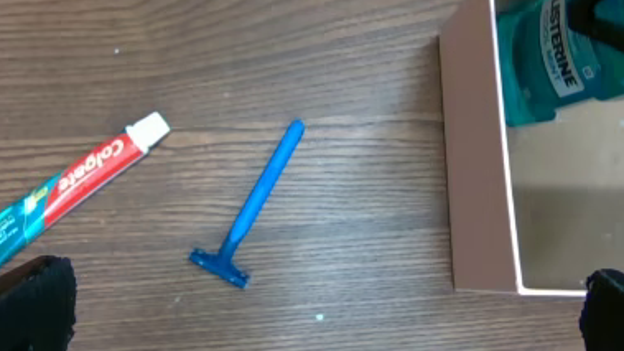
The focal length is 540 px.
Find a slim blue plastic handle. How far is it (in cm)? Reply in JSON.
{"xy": [270, 173], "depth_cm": 35.4}
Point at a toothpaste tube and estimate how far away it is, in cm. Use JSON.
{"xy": [0, 238], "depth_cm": 33.4}
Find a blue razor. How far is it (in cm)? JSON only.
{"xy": [216, 262], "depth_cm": 33.9}
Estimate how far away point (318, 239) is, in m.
0.357
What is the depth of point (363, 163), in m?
0.376
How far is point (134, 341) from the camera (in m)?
0.328
